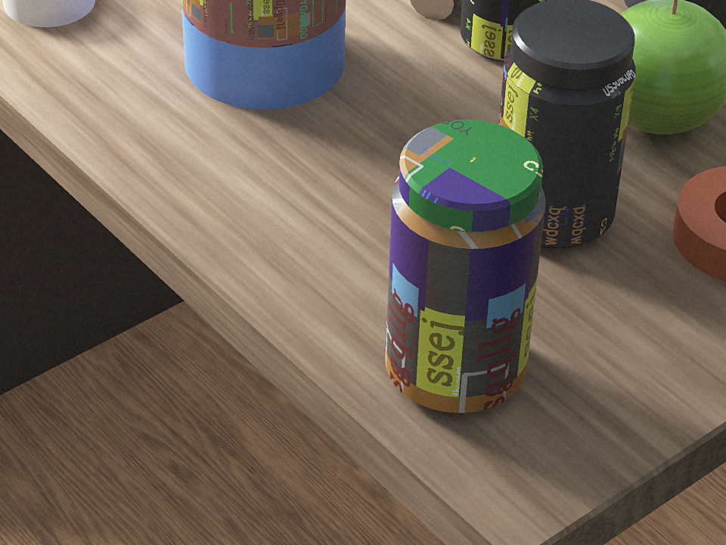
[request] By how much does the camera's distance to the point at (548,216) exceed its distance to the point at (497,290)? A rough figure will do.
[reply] About 117 mm.
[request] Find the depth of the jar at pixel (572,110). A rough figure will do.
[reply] About 845 mm.
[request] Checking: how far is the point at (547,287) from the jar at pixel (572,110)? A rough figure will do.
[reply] About 92 mm.
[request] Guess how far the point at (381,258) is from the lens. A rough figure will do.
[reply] About 901 mm.
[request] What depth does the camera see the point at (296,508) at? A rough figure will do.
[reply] About 1932 mm.
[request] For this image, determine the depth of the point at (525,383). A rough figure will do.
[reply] About 841 mm.
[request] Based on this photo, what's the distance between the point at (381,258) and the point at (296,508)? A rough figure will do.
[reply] About 1064 mm.
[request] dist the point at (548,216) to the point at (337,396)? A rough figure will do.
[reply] About 141 mm.
